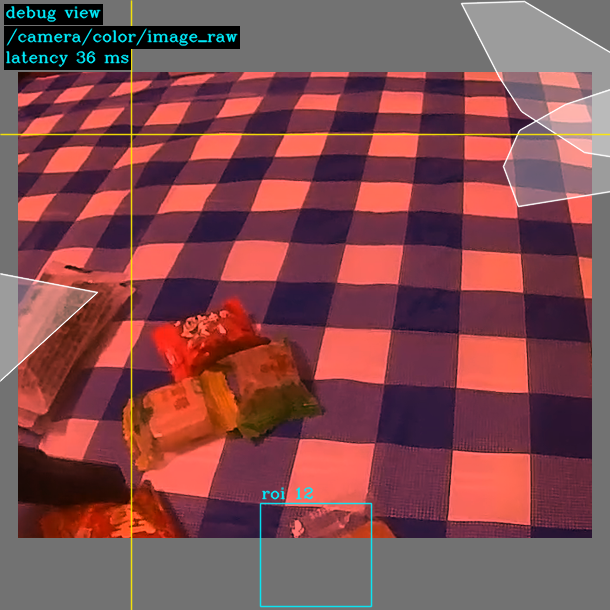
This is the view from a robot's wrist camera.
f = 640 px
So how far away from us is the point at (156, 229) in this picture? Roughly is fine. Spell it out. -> Thirty-four centimetres.
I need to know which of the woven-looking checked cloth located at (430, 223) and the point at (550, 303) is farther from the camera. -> The woven-looking checked cloth located at (430, 223).
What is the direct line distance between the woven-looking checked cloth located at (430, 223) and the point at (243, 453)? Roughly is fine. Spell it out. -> Fifteen centimetres.
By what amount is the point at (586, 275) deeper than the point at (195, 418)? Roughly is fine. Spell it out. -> Four centimetres.
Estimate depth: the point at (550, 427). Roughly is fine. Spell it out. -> Twenty-two centimetres.
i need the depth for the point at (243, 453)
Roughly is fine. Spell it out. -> Twenty-three centimetres.
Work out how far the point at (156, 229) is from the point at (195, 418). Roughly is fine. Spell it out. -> Fourteen centimetres.
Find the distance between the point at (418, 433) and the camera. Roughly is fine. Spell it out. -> Twenty-two centimetres.
